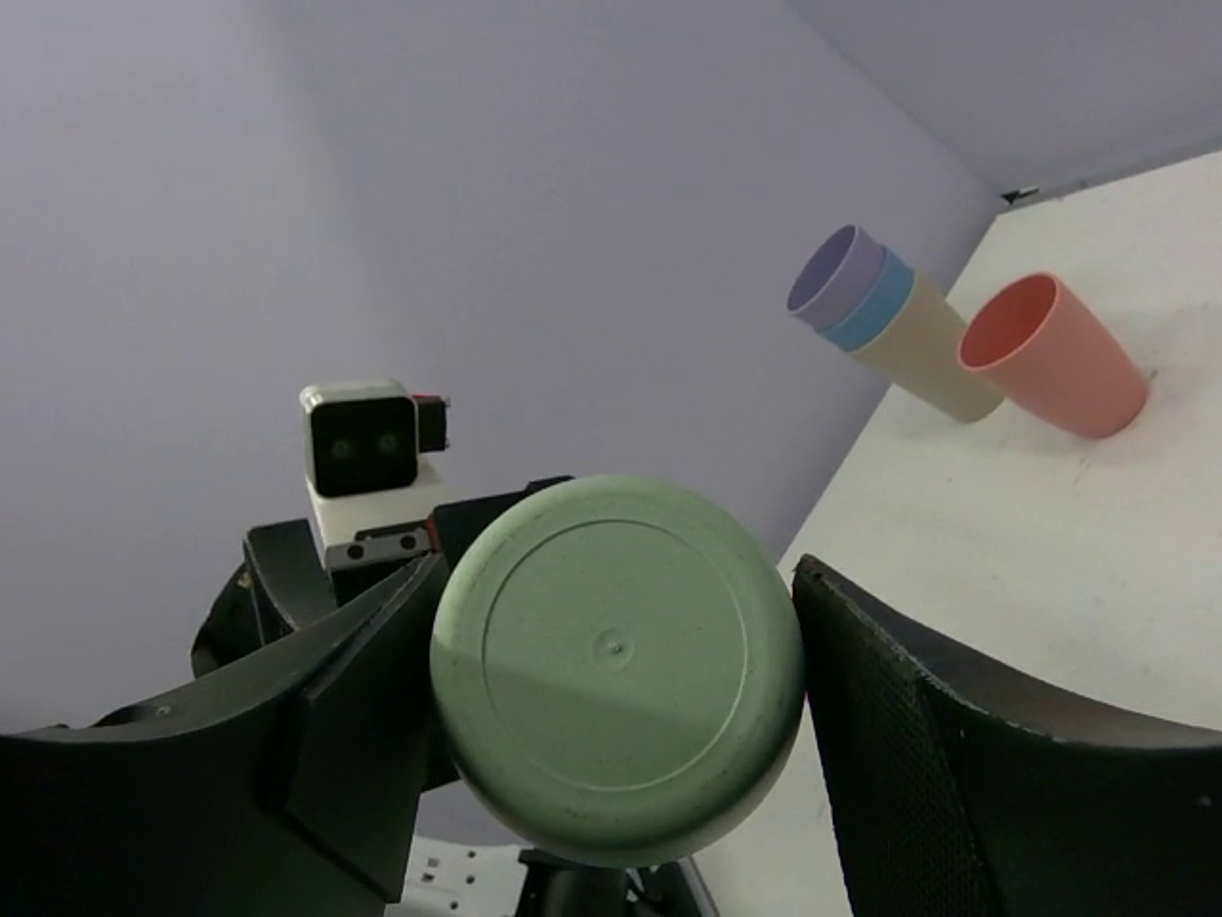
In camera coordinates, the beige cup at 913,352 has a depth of 59.3cm.
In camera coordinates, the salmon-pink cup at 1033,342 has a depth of 46.2cm.
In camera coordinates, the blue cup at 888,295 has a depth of 57.3cm.
